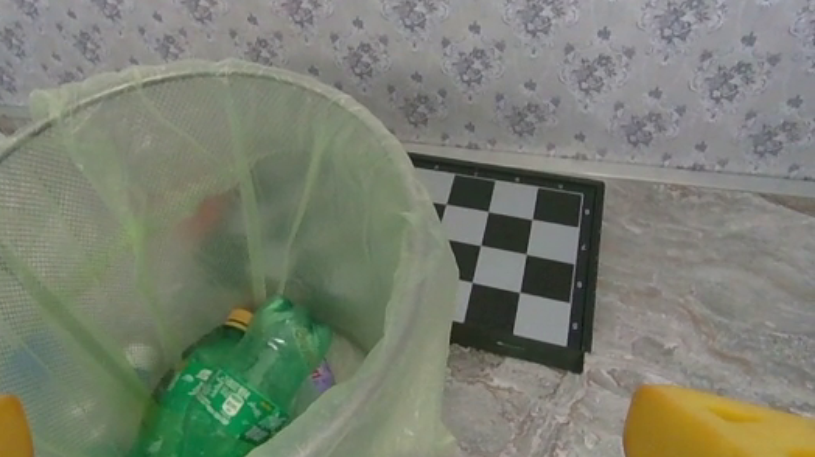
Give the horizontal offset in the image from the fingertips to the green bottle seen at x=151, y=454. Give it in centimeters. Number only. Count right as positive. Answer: -12.8
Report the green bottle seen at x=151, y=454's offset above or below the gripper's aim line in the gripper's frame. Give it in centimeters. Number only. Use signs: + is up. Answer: -30.5
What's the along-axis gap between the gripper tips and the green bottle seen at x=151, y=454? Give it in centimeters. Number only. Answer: 26.0
